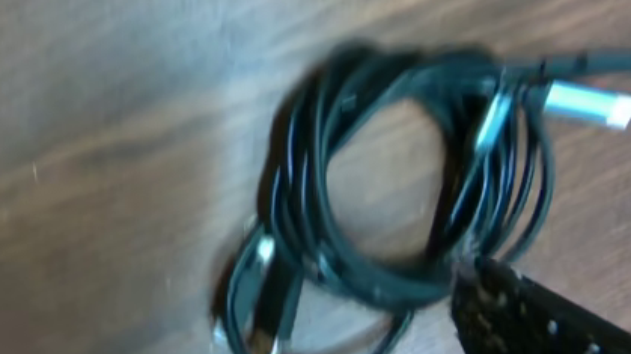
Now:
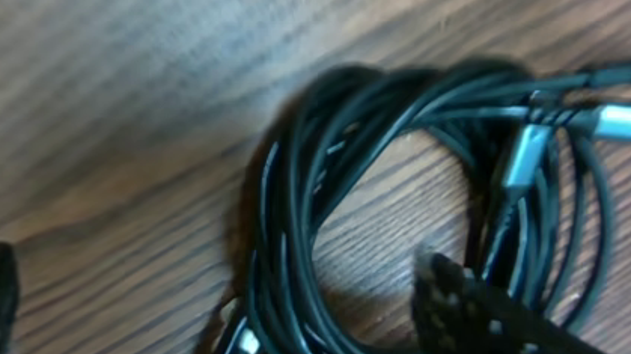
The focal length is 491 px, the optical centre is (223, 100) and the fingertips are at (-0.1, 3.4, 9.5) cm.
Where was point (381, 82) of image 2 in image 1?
[384, 56]
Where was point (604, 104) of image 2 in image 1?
[552, 81]
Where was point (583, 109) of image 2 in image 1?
[537, 85]
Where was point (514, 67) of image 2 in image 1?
[488, 53]
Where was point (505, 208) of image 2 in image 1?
[473, 164]
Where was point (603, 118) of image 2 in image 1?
[551, 93]
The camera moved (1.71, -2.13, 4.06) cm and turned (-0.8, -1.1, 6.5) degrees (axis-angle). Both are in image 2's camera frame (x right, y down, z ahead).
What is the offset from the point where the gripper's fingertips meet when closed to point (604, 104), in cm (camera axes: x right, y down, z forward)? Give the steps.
Match in image 1: (552, 81)
Lens distortion: small
Corrected for the turn = (552, 81) rotated by (0.8, 1.1, -6.5) degrees = (561, 36)
Shift in y = 36 - 104 = -68 px
Pixels from centre = 36 - 100 = -64 px
Depth = (focal length * move down - pixels from centre * move ahead) / shift = (491 * (-2.13) - (-64) * 4.06) / (-68) = (-1045.83 - (-259.84)) / (-68) = -785.99 / (-68) = 11.6 cm
Right of the camera = (x - centre x) * depth / focal length = (604 - 223) * 11.6 / 491 = 9.0 cm
Down from the camera = (y - centre y) * depth / focal length = (104 - 100) * 11.6 / 491 = 0.1 cm
From the fingertips = (right, down, depth) - fingertips = (9.0, 0.1, 11.6) - (-0.1, 3.4, 9.5) = (9.1, -3.3, 2.1) cm
Is that point where the fingertips would close? no
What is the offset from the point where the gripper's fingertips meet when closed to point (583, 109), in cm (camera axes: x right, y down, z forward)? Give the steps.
Match in image 1: (537, 85)
Lens distortion: small
Corrected for the turn = (537, 85) rotated by (0.8, 1.1, -6.5) degrees = (547, 41)
Shift in y = 41 - 109 = -68 px
Pixels from centre = 41 - 100 = -59 px
Depth = (focal length * move down - pixels from centre * move ahead) / shift = (491 * (-2.13) - (-59) * 4.06) / (-68) = (-1045.83 - (-239.54)) / (-68) = -806.29 / (-68) = 11.9 cm
Right of the camera ~ 8.9 cm
Down from the camera ~ 0.2 cm
From the fingertips = (right, down, depth) - fingertips = (8.9, 0.2, 11.9) - (-0.1, 3.4, 9.5) = (9.0, -3.2, 2.4) cm
Is that point where the fingertips would close? no
